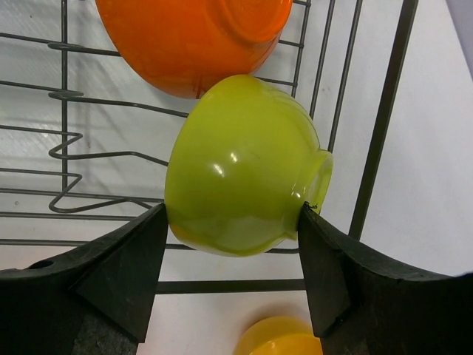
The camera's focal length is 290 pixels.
What's the forward offset of the racked orange bowl seen at (x=192, y=36) from the fingertips along the tool axis?
5.1 cm.

In which direction and by how much should the end effector translate sideways to align with the glossy lime-green plastic bowl seen at (x=236, y=166)?
0.3 cm right.

Based on this wrist cam shot, is the racked orange bowl seen at (x=192, y=36) left of where the TCP is now?
Yes.

